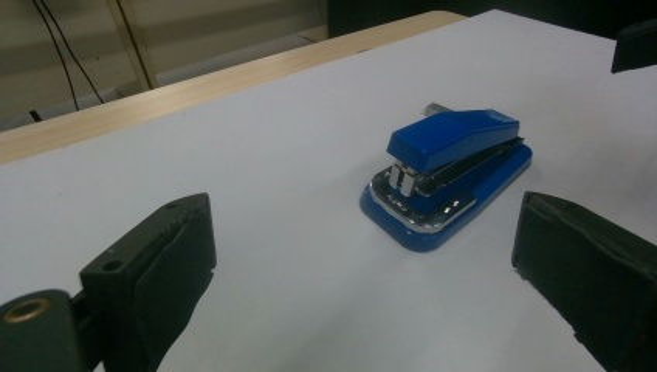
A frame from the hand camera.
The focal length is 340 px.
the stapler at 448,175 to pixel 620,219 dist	0.12 m
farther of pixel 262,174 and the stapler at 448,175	pixel 262,174
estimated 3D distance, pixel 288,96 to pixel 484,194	0.19 m
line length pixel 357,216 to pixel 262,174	0.07 m
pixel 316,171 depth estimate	0.24 m
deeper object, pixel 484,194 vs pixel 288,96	pixel 288,96
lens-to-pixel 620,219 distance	0.21 m
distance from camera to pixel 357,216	0.21 m
